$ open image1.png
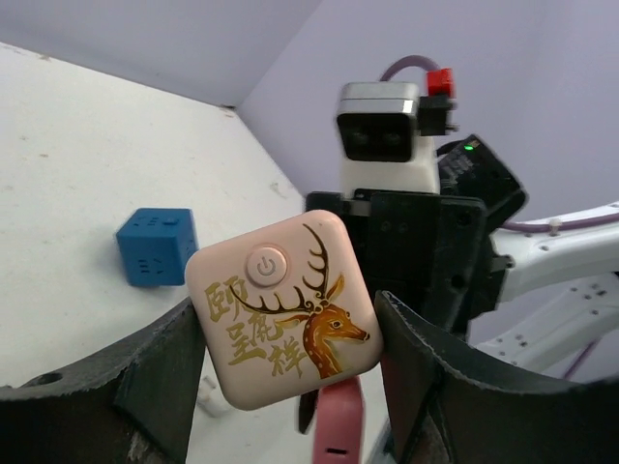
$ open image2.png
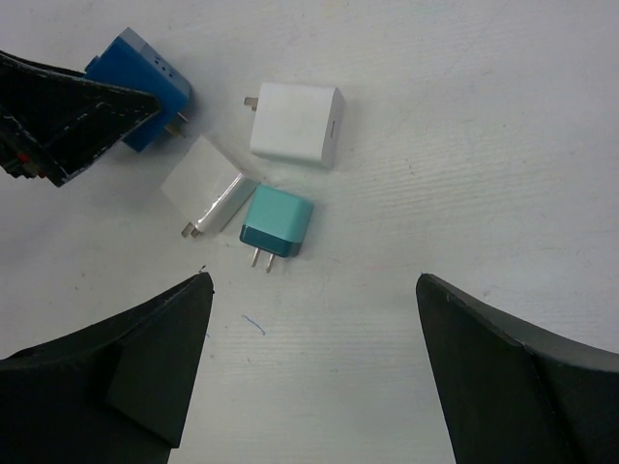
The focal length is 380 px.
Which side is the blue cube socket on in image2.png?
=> left
